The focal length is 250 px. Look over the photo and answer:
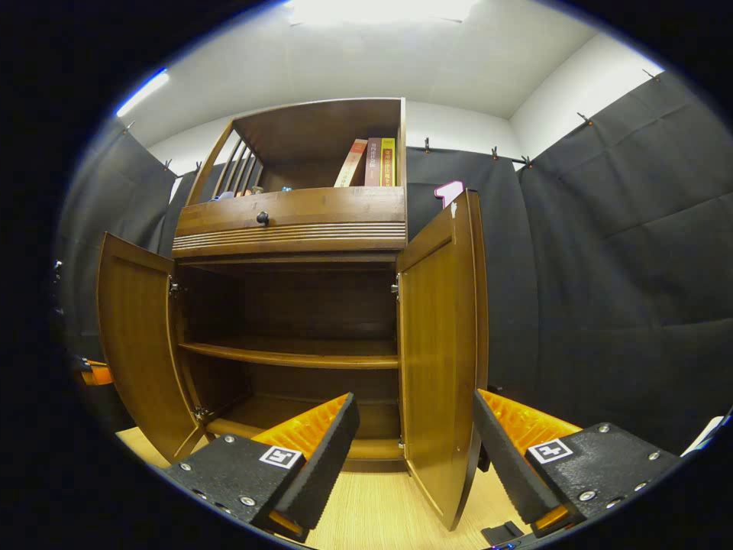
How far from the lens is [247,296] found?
821 millimetres

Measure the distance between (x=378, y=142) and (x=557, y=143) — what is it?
3.081 ft

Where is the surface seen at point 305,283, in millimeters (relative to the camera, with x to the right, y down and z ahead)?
(-212, 30, 820)

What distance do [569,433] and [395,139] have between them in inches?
34.26

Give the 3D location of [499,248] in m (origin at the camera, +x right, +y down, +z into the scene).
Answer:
(0.589, -0.139, 0.965)

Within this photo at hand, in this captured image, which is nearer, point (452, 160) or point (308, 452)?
point (308, 452)

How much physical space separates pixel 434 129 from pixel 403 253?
189.5cm

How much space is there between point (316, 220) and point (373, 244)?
13.0 centimetres

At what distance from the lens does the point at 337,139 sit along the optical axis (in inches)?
31.16

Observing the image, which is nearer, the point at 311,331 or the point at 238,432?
the point at 238,432

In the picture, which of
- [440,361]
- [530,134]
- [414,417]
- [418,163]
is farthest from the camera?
[530,134]

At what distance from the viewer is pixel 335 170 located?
0.902 meters

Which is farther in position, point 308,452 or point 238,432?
point 238,432

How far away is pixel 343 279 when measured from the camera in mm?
813

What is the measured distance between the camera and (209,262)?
0.470 m

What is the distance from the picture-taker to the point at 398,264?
457mm

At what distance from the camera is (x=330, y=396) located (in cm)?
76.0

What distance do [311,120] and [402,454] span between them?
3.744 feet

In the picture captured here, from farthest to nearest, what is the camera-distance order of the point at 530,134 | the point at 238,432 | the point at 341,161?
1. the point at 530,134
2. the point at 341,161
3. the point at 238,432

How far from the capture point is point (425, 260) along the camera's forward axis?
29.3cm

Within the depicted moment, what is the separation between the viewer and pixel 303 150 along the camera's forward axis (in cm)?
85.0

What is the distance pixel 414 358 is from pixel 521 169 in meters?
1.392

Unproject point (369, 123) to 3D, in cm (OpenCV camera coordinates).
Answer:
(-1.7, -59.5, 69.7)
